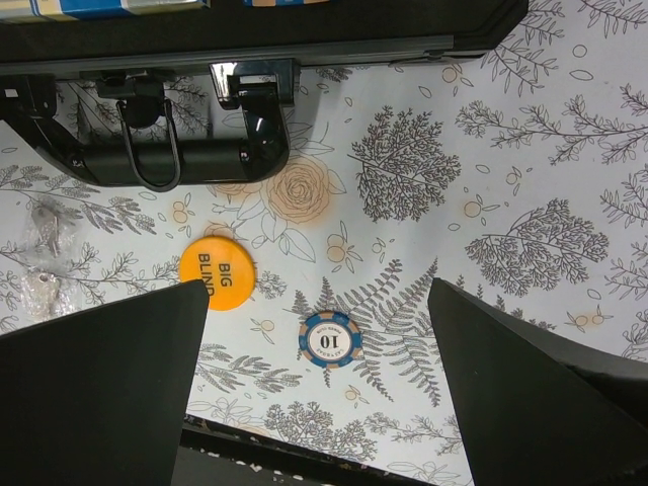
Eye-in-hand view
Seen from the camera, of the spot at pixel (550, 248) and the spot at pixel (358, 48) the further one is the spot at pixel (550, 248).
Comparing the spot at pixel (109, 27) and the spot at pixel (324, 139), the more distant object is the spot at pixel (324, 139).
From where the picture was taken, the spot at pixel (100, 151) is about 0.212 m away.
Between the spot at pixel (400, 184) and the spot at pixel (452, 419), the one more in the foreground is the spot at pixel (400, 184).
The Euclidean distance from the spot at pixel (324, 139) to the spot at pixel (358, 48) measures 0.067 m.
